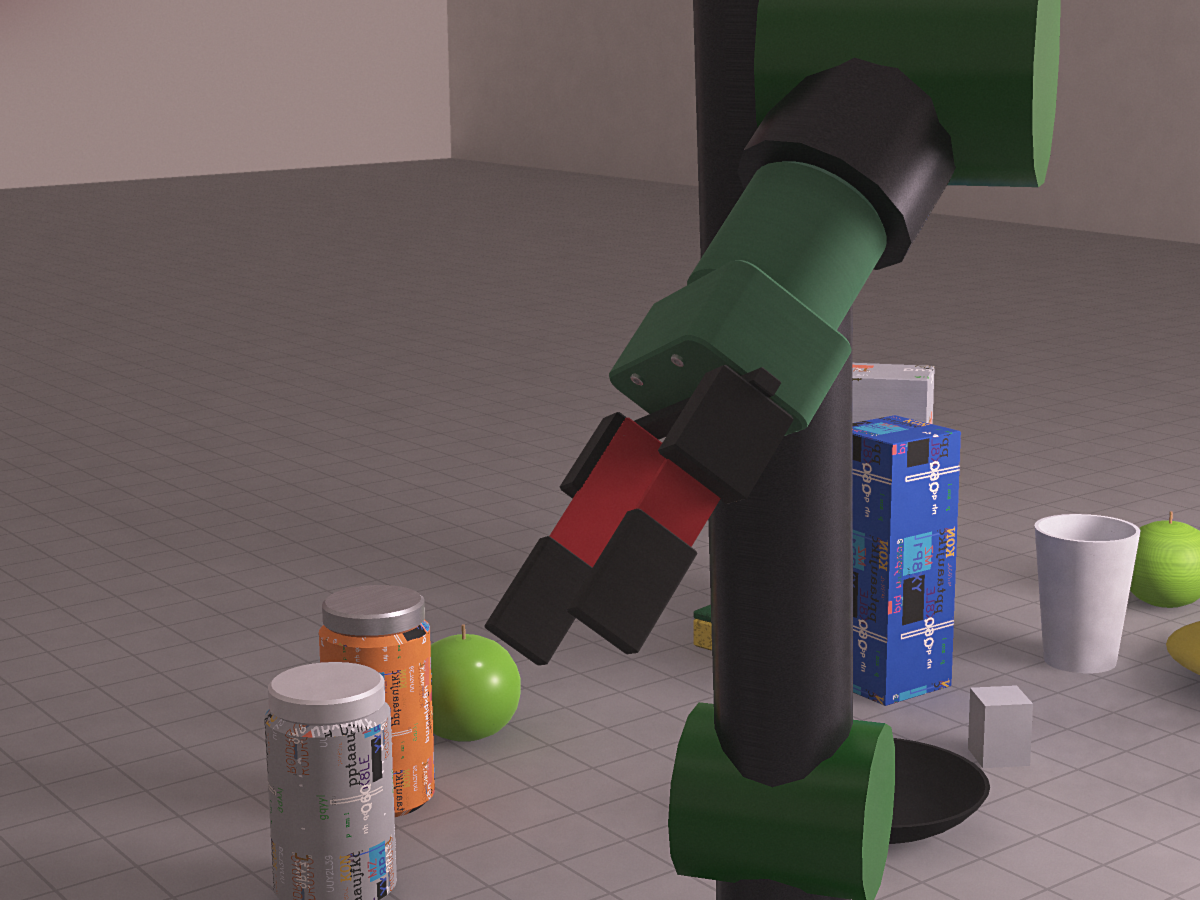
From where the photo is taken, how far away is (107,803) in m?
1.235

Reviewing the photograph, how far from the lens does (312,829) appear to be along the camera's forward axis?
1.062m

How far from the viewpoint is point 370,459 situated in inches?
84.43

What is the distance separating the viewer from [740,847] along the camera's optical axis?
0.919 metres

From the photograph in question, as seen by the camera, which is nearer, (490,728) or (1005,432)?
(490,728)

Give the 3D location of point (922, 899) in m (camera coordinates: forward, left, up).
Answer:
(1.094, -0.187, -0.260)

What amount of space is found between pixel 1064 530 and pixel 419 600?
56.3 cm

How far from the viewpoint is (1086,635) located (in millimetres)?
1443

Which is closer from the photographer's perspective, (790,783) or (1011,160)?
(1011,160)

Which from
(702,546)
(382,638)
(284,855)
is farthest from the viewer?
(702,546)

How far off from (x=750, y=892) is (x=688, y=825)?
0.048 metres

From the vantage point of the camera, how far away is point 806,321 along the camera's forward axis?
0.611 metres

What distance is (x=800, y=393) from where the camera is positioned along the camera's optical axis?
606 mm

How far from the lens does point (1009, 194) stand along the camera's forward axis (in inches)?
168.12

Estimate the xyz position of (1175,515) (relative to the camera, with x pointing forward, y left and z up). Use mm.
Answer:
(1887, -575, -65)

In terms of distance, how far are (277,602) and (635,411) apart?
825mm

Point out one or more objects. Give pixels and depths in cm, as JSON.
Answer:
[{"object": "cup", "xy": [1084, 588], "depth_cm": 143.0}, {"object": "block", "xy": [1000, 726], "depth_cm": 127.2}]

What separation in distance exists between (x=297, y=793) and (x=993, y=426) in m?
1.396
